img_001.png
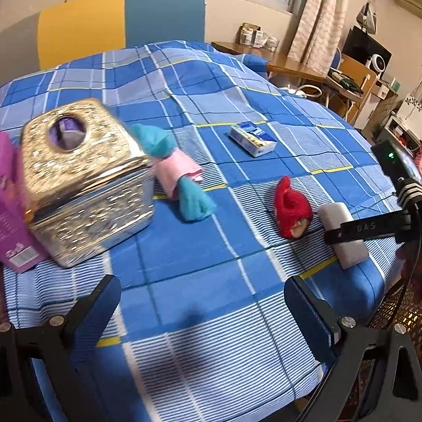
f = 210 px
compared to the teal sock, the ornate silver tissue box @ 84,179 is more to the left in this shot.
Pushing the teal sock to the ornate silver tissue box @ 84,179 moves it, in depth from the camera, closer
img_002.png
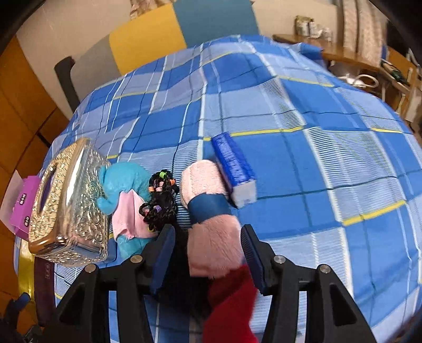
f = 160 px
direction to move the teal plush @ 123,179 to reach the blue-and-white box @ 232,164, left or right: right
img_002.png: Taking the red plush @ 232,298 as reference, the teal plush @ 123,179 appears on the left side in the photo.
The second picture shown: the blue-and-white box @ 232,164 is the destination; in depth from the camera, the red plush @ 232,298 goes farther
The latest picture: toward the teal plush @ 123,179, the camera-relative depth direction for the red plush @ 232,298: farther
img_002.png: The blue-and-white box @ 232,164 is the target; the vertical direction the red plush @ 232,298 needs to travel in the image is up.
